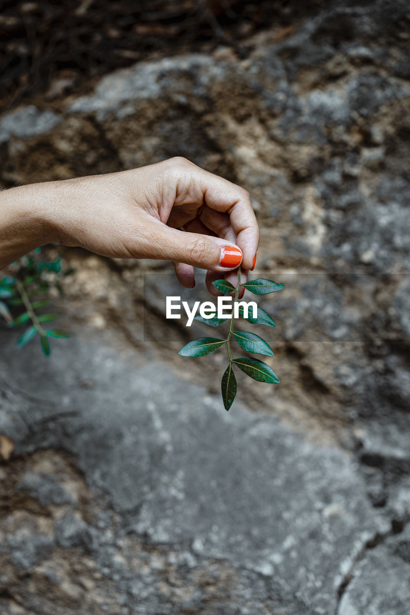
> How much length does the leaf stem seen at (231, 317) have (millimetres)? A rough figure will do. Tell me briefly.
63 mm.
> What would a ruler say the plant sprig seen at (240, 338) is, lengthwise (millimetres)? A rough figure will do. Tell me briefly.
Estimated 90 mm.
> In this picture, how far from the camera is the plant sprig seen at (240, 338) (millimetres)? A rough figure will do. Tell me briefly.
Looks like 339 mm.
